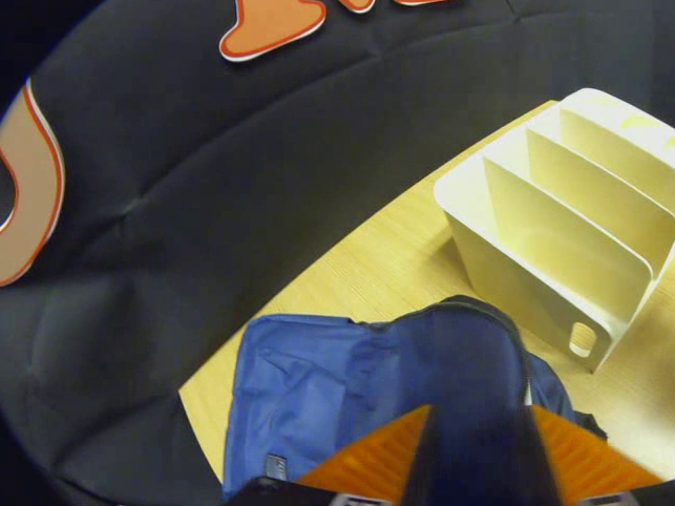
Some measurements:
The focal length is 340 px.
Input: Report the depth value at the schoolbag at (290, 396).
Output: about 34.2 centimetres
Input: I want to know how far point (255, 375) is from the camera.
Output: about 36.2 centimetres
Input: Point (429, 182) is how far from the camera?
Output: about 62.2 centimetres
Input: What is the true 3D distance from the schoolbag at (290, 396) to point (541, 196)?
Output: about 36.6 centimetres
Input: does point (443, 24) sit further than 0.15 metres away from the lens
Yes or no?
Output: yes
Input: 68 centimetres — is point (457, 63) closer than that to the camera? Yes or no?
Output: yes
